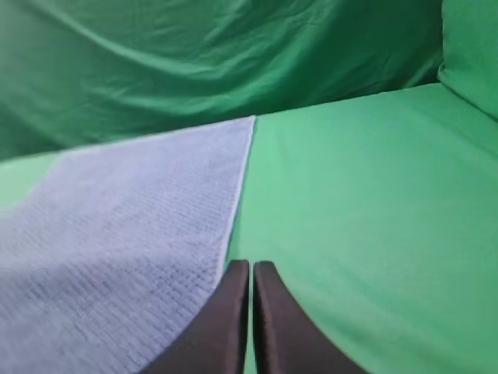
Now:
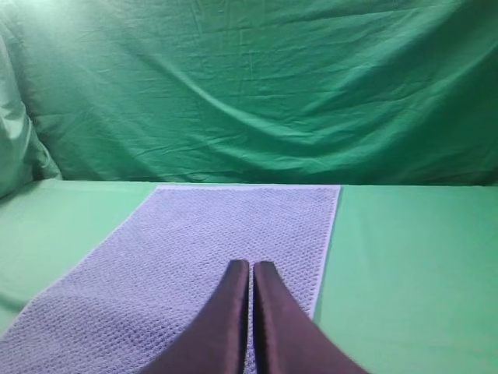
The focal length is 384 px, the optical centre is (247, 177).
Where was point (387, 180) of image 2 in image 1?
[300, 103]
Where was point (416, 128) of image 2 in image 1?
[318, 43]
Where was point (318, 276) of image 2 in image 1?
[236, 193]
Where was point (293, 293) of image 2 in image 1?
[212, 213]
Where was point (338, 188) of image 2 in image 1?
[253, 118]
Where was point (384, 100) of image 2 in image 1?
[283, 18]
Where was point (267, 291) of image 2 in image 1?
on the gripper
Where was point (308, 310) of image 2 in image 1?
[227, 222]
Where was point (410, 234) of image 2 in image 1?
[323, 142]
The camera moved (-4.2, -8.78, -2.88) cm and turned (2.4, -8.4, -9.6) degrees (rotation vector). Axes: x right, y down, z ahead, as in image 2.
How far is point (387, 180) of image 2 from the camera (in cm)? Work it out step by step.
In image 1: (300, 103)
Lens distortion: small
Corrected for the turn = (300, 103) rotated by (-2.4, 8.4, 9.6) degrees = (369, 132)
Shift in y = 132 - 180 = -48 px
Pixels from centre = 132 - 177 = -45 px
Depth = (focal length * move down - pixels from centre * move ahead) / shift = (384 * (-8.78) - (-45) * (-2.88)) / (-48) = (-3371.52 - 129.6) / (-48) = -3501.12 / (-48) = 72.9 cm
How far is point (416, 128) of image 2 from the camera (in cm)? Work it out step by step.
In image 1: (318, 43)
Lens distortion: small
Corrected for the turn = (318, 43) rotated by (-2.4, 8.4, 9.6) degrees = (398, 74)
Shift in y = 74 - 128 = -54 px
Pixels from centre = 74 - 177 = -103 px
Depth = (focal length * move down - pixels from centre * move ahead) / shift = (384 * (-8.78) - (-103) * (-2.88)) / (-54) = (-3371.52 - 296.64) / (-54) = -3668.16 / (-54) = 67.9 cm
